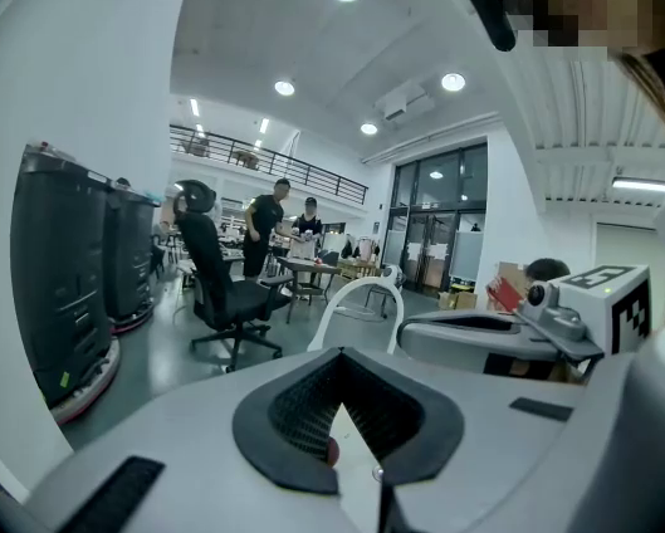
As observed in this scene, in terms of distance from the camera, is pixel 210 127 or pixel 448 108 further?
pixel 210 127

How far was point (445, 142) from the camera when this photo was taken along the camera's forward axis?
4.279 metres

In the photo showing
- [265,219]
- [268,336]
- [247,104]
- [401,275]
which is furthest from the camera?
[247,104]

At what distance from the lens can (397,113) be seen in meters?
3.870

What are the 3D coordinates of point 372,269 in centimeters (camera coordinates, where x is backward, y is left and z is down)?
(-569.2, -122.0, 10.0)

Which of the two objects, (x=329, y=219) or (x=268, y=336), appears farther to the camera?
(x=329, y=219)

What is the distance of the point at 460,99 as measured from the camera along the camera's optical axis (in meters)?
3.386

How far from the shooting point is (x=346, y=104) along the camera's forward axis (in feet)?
15.200

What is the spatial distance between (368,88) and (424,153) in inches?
99.71

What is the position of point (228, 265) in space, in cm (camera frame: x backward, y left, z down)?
(-143.3, 84.2, 0.1)

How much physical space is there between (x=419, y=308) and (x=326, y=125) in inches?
241.20

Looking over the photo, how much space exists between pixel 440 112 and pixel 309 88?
381.1cm

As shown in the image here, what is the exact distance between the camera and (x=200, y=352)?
1155 mm

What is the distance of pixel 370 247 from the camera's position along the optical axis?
596.2cm

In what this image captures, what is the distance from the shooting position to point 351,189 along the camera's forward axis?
260.39 inches

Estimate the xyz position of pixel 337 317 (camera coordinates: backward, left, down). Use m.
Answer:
(-2.477, -0.065, 0.675)

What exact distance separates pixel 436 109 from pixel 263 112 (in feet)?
17.095

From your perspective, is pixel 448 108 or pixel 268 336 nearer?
pixel 268 336

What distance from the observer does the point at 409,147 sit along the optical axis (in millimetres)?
5183

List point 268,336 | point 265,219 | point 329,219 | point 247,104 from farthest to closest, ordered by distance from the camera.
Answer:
point 329,219
point 247,104
point 265,219
point 268,336

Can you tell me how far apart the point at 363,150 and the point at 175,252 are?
263.04 inches

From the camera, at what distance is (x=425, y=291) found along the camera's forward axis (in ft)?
16.243

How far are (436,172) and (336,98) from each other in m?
3.779
